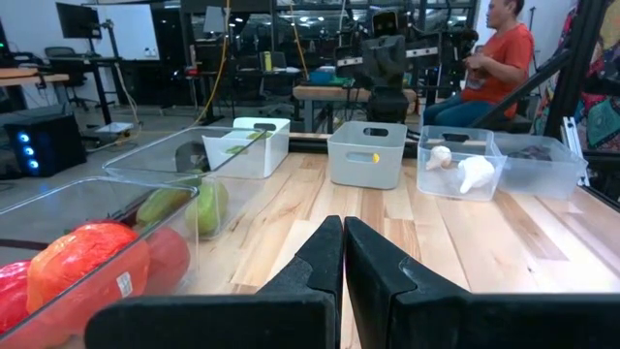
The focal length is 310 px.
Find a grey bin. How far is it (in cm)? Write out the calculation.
Location: (375, 170)
Endpoints: (329, 151), (401, 157)
Span in pixels = sqrt((401 - 329)**2 + (157 - 151)**2) = 72 px
Actual span ~ 12.5 cm
Distance = focal length * actual span / span in pixels = 310 * 12.5 / 72 = 53.8 cm
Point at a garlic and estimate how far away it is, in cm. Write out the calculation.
Location: (477, 170)
Endpoints: (462, 177), (492, 164)
Span in pixels = sqrt((492 - 462)**2 + (177 - 164)**2) = 33 px
Actual span ~ 5.1 cm
Distance = focal length * actual span / span in pixels = 310 * 5.1 / 33 = 47.9 cm
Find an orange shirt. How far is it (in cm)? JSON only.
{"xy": [509, 47], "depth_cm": 176.6}
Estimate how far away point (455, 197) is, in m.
0.530
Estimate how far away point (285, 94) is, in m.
3.892
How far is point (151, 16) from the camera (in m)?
3.691
